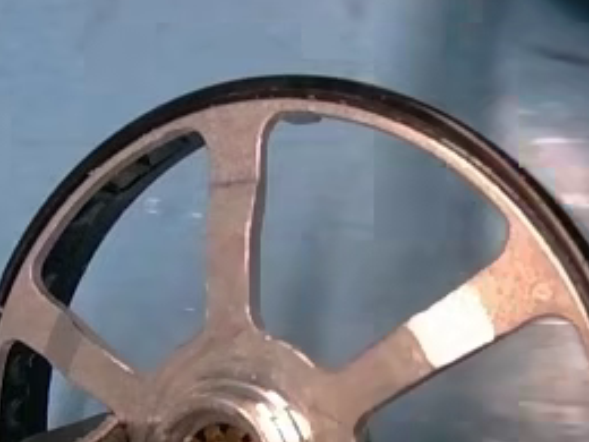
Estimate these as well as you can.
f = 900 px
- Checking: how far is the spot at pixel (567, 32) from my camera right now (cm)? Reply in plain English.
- The spot at pixel (567, 32) has a depth from the camera of 15.3 cm.
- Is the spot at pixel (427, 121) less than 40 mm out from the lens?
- nope
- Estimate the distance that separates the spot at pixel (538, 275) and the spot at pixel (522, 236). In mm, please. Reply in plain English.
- From the spot at pixel (538, 275) to the spot at pixel (522, 236) it is 4 mm.
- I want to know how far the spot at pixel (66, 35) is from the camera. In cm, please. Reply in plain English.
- The spot at pixel (66, 35) has a depth from the camera of 17.9 cm.
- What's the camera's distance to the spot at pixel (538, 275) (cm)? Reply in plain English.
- The z-distance from the camera to the spot at pixel (538, 275) is 8.8 cm.
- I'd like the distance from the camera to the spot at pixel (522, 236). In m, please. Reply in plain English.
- The camera sees the spot at pixel (522, 236) at a depth of 0.089 m.
